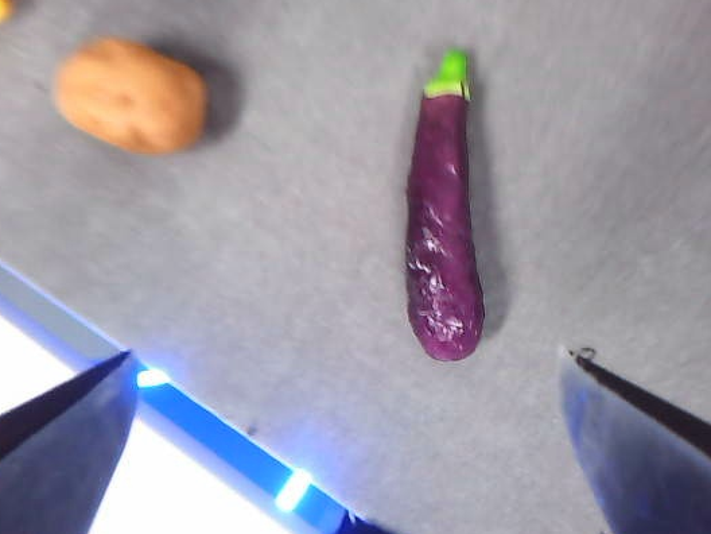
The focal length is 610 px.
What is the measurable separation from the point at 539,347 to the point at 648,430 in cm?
26.5

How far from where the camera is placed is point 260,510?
6.7 centimetres

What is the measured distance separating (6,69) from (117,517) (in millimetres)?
443

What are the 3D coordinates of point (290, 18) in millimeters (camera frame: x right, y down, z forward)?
(-40, -152, 367)

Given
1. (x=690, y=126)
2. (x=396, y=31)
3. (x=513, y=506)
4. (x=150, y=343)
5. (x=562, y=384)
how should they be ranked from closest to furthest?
(x=513, y=506) → (x=562, y=384) → (x=690, y=126) → (x=396, y=31) → (x=150, y=343)

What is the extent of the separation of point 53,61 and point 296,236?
0.672 feet

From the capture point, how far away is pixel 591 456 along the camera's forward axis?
0.344 ft

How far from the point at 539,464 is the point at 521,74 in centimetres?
21.9

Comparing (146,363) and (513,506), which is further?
(146,363)

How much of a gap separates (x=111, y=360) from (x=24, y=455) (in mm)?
32

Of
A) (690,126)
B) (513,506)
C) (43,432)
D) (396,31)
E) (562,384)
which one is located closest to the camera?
(513,506)

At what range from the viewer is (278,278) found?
374mm

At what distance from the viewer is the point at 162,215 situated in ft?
1.274

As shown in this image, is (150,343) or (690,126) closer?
(690,126)

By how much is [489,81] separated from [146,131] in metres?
0.196

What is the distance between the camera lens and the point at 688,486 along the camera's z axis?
0.255 feet

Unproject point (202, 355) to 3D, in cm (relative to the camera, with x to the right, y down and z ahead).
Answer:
(-9.6, 5.6, 38.5)

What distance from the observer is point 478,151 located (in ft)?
1.138

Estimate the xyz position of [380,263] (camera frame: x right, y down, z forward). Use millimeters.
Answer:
(15, -2, 361)

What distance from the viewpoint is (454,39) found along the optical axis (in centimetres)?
34.8

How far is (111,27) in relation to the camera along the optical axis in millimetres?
392

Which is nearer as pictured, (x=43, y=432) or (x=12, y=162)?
(x=43, y=432)

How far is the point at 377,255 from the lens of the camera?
0.361m
